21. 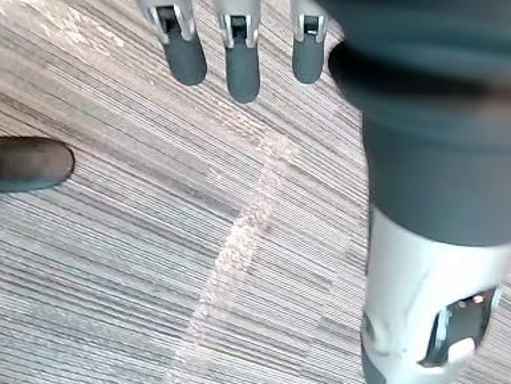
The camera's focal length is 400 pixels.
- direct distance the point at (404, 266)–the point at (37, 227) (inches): 20.9
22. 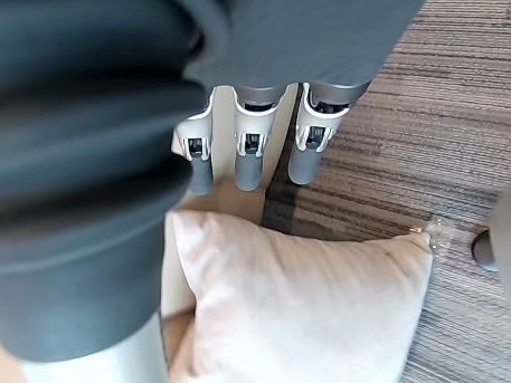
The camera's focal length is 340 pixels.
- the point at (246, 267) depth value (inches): 15.1
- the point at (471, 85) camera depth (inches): 20.7
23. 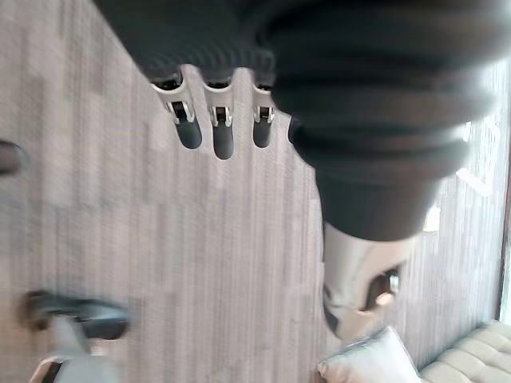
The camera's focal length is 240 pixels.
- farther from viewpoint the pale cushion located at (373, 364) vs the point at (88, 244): pale cushion located at (373, 364)
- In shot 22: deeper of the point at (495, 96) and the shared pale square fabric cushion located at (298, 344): point at (495, 96)
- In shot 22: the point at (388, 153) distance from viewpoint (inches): 22.9
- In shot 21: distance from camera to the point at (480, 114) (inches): 2.3
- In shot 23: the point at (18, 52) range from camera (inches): 16.9
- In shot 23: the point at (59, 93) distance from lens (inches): 18.4
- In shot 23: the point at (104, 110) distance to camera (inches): 20.0
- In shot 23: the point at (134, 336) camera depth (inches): 22.3
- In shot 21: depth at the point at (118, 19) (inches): 21.7
